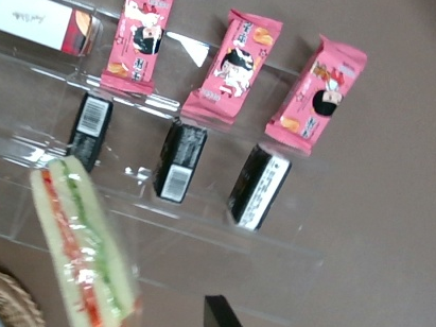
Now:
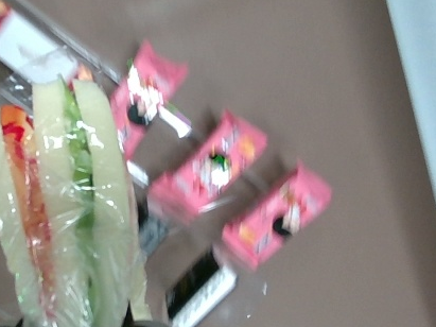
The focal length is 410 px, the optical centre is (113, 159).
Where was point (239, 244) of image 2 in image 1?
[285, 134]
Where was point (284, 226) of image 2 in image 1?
[326, 102]
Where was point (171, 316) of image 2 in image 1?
[237, 219]
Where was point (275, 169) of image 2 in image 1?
[301, 54]
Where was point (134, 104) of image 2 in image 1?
[138, 30]
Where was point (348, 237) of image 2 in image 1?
[399, 98]
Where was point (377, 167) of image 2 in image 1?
[409, 16]
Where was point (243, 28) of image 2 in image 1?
out of view
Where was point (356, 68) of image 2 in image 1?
out of view
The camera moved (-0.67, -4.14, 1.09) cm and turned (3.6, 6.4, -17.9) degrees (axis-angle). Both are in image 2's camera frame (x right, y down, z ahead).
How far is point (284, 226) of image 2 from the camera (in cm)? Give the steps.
Same point in image 1: (326, 102)
Lens distortion: small
With the camera's turn undone = (326, 102) rotated by (-3.6, -6.4, 17.9) degrees = (274, 188)
Disparity in y = 188 - 226 = -38 px
Pixels from centre = 188 - 159 = 29 px
Depth = (focal length · move down - pixels from centre · move ahead) / disparity = (410 · (-4.14) - 29 · 1.09) / (-38) = (-1697.4 - 31.61) / (-38) = -1729.01 / (-38) = 45.5 cm
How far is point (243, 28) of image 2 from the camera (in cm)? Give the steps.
Same point in image 1: out of view, so can't triangulate
Depth ≈ 47.7 cm
